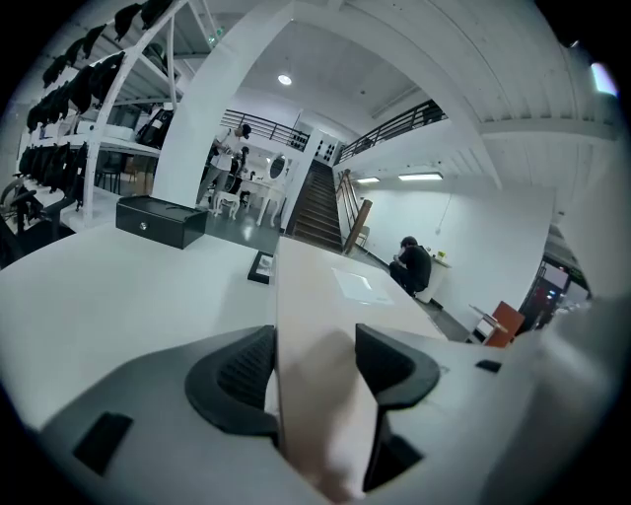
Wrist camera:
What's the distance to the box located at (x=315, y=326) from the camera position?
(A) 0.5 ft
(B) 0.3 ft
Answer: (B) 0.3 ft
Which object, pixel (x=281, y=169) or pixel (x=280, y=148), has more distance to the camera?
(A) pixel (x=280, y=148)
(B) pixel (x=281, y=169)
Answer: (A) pixel (x=280, y=148)
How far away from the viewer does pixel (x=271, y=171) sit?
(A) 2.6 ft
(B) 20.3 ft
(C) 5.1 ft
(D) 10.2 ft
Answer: (D) 10.2 ft
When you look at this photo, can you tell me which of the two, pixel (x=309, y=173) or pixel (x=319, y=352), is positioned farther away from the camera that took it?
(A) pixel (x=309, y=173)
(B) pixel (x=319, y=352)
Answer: (A) pixel (x=309, y=173)
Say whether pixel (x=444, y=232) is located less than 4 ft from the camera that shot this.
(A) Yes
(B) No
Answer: (B) No
